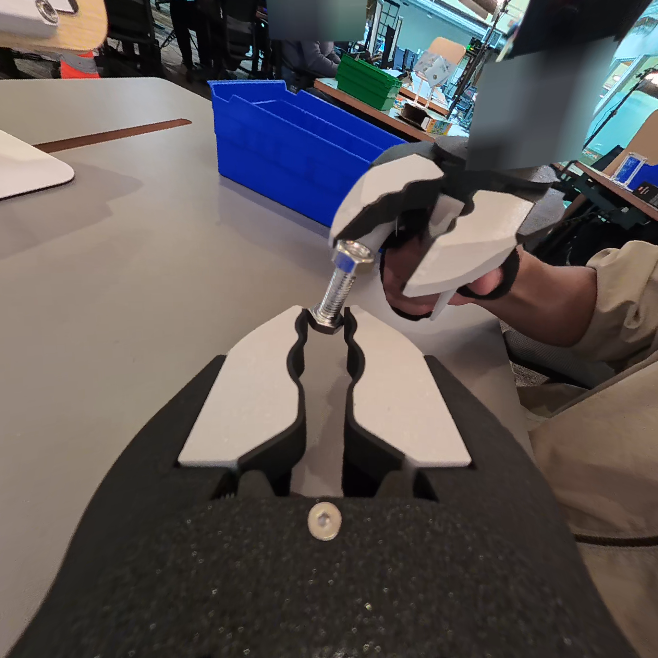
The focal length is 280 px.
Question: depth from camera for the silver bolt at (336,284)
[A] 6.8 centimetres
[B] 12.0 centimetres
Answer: [B]

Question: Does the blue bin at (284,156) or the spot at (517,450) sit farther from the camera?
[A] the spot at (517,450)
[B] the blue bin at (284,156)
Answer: [B]

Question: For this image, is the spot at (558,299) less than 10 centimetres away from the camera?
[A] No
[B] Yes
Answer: [A]

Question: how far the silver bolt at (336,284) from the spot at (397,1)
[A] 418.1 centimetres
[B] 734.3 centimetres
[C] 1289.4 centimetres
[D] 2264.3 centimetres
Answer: [B]

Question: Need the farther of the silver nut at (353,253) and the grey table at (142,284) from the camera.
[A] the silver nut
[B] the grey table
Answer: [B]

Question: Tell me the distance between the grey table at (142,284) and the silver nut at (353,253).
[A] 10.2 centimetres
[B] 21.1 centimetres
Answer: [B]

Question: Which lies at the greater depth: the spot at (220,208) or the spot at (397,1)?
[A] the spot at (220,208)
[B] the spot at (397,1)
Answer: [B]

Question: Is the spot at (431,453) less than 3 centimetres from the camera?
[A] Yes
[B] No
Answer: [B]

